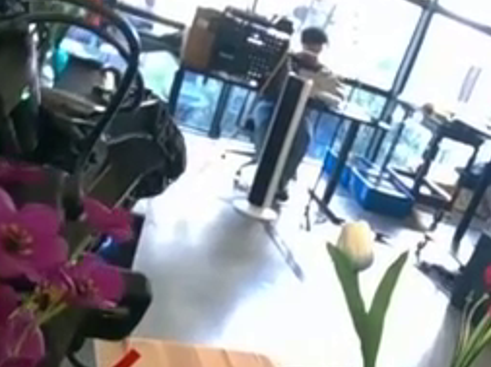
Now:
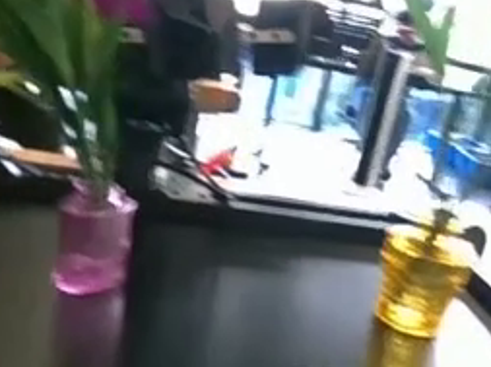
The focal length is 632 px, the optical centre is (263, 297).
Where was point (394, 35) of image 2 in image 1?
[299, 54]
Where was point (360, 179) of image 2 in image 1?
[257, 200]
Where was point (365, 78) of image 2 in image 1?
[267, 97]
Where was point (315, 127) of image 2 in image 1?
[213, 133]
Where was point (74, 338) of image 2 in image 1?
out of view
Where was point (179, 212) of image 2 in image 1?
out of view
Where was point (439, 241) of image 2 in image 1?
out of view
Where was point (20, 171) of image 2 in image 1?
out of view
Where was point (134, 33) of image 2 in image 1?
hidden
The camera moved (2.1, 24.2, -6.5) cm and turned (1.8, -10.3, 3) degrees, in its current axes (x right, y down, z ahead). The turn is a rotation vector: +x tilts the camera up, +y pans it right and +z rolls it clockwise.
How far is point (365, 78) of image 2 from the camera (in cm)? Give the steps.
Same point in image 1: (267, 97)
Lens distortion: small
Corrected for the turn = (267, 97) rotated by (-1.8, 10.3, -3) degrees = (371, 113)
Parallax in y = 113 - 78 = 35 px
Pixels from centre = 113 - 297 = -184 px
Depth = (focal length * move down - pixels from centre * move ahead) / parallax = (632 * 24.2 - (-184) * (-6.5)) / 35 = (15294.4 - 1196) / 35 = 14098.4 / 35 = 402.8 cm
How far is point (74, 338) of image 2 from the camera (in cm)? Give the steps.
Same point in image 1: out of view, so can't triangulate
Depth by eye ≈ 43.9 cm
